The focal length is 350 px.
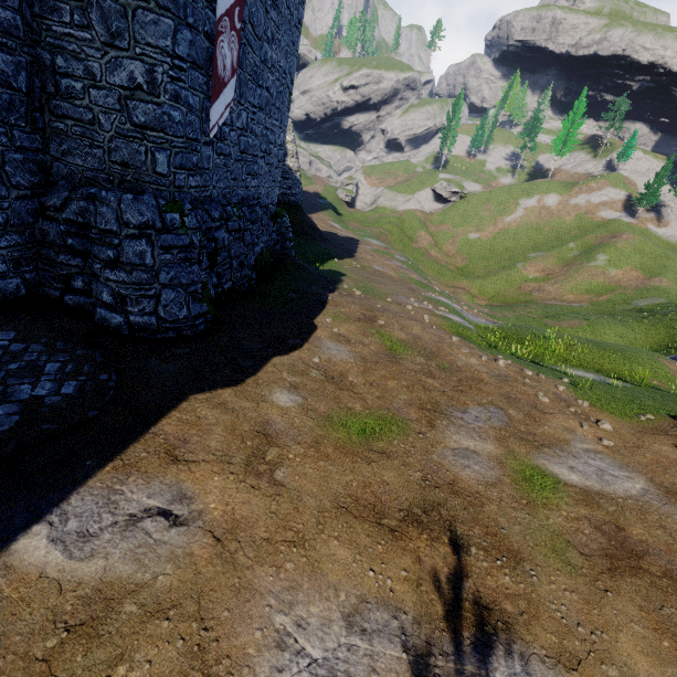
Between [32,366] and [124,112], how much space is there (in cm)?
534

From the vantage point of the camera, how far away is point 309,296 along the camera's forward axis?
1268 cm

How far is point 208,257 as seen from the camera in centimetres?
955

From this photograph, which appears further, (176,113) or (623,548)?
(176,113)

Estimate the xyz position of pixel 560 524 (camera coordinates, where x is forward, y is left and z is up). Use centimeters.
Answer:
(562, -356, -297)

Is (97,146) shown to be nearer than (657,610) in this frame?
No

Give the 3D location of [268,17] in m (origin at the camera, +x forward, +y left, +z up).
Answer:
(10.81, 2.12, 9.82)

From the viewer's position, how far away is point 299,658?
3314mm

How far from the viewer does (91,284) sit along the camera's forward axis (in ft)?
26.5

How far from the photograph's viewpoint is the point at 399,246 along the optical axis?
2224 inches

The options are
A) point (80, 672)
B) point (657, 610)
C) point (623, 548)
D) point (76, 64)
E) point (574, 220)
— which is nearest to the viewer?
point (80, 672)

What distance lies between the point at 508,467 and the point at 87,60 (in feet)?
37.3

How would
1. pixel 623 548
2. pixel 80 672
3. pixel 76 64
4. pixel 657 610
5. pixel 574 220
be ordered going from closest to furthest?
pixel 80 672 < pixel 657 610 < pixel 623 548 < pixel 76 64 < pixel 574 220

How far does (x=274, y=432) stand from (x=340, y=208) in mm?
68198

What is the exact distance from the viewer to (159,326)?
7819 millimetres

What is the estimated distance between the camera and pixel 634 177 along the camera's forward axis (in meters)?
69.8

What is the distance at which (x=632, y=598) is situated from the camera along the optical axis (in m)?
4.65

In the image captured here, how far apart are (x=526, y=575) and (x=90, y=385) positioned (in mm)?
7263

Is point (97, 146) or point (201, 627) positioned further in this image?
point (97, 146)

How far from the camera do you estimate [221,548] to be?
13.2 feet

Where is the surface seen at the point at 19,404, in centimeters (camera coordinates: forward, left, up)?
(534, 475, -98)

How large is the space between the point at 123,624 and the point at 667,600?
659cm

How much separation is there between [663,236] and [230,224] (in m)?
78.6
